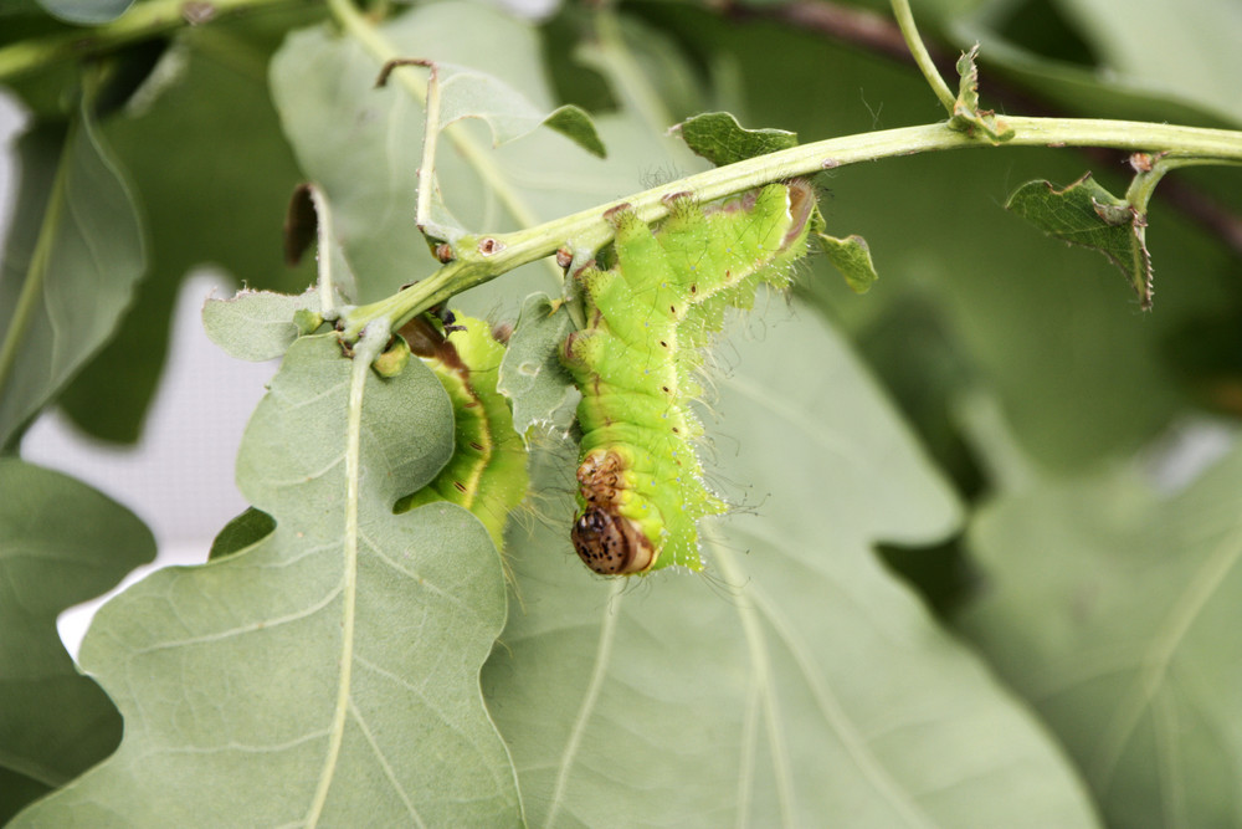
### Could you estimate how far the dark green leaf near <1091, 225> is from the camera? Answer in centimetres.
19.3 cm or so.

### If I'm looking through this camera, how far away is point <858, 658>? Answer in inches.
Approximately 10.6 in.

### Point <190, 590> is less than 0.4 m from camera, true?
Yes

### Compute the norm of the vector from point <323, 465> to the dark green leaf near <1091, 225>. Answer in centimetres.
I'd say 10.7 cm.

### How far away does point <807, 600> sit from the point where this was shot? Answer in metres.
Around 0.266 m.

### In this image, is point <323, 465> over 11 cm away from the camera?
Yes

